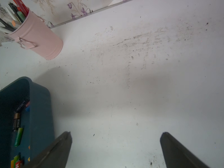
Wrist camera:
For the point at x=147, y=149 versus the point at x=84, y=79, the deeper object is the point at x=84, y=79.
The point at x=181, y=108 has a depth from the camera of 7.0 inches.
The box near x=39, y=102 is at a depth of 9.1 inches.
